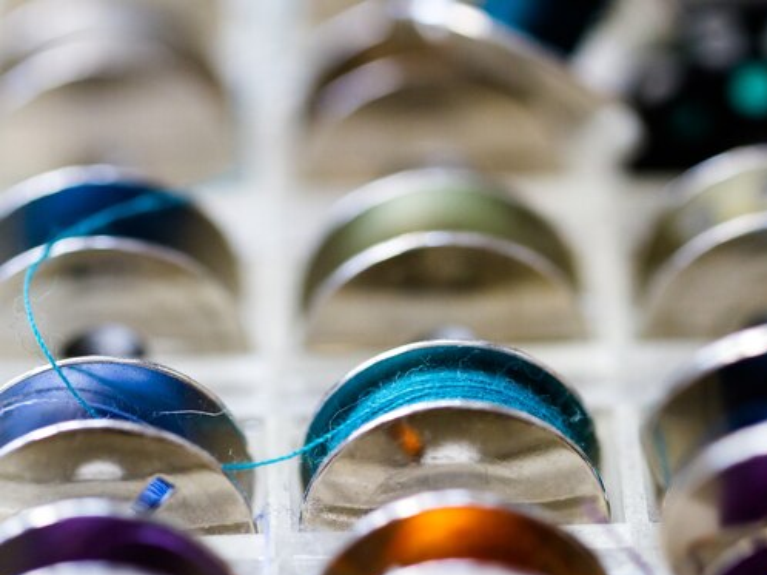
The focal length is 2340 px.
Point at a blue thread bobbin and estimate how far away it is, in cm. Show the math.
Pixel: (450, 433)
Endpoints: (305, 440), (595, 433)
Size in the image = √((595 − 305)² + (440 − 433)²) = 290 px
Real size ≈ 2.0 cm
Depth = focal length × real size / size in the image = 2340 × 2.0 / 290 = 16.1 cm
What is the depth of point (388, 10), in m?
0.20
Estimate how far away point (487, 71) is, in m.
0.19
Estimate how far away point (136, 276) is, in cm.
17.9
